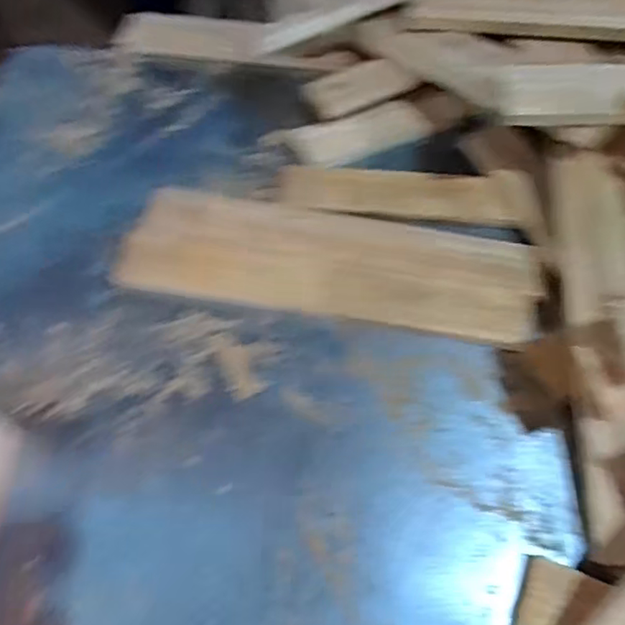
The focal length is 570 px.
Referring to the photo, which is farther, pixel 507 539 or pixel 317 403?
pixel 317 403

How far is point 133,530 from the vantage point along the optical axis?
1.888 feet

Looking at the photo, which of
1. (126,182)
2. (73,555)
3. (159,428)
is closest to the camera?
(73,555)

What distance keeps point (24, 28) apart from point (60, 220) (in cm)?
169.0

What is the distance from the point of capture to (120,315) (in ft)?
2.26

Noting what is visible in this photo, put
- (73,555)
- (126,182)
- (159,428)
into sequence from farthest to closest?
1. (126,182)
2. (159,428)
3. (73,555)

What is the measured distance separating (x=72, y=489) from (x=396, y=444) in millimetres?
342

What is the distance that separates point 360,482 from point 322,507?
4.8 cm

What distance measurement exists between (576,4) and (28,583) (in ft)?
3.12

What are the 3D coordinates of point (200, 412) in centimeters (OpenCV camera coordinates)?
(-12.5, 11.2, 63.8)

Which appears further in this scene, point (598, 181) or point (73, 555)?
point (598, 181)

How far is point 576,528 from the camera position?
1.891ft

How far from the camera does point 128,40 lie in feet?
2.92

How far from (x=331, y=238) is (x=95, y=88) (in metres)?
0.51

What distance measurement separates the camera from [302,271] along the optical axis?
679mm

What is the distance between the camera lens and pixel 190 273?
68.4 centimetres

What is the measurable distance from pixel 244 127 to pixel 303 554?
0.58m

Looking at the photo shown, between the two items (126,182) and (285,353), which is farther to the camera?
(126,182)

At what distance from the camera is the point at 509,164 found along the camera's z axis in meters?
0.73

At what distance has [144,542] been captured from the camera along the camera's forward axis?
1.876ft

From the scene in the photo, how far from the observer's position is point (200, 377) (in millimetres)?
655

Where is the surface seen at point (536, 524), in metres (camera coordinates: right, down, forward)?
(0.226, 0.213, 0.577)

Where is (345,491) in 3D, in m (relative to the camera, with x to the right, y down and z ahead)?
(0.034, 0.186, 0.594)
